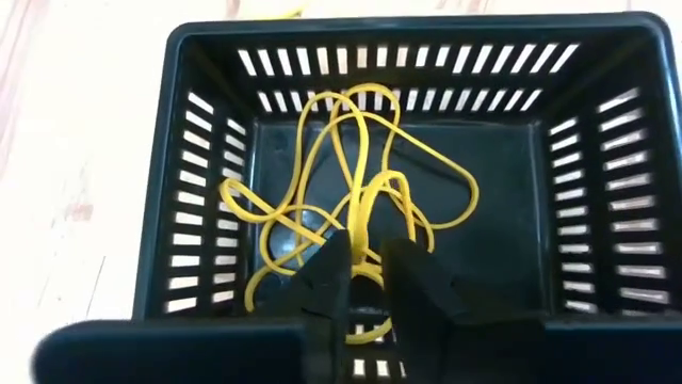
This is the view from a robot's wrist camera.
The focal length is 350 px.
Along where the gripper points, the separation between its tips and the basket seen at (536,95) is 5 cm.
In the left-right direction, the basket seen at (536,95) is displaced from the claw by 7 cm to the right.
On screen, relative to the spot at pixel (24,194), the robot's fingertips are lower.
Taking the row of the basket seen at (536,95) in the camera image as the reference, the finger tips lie below it.
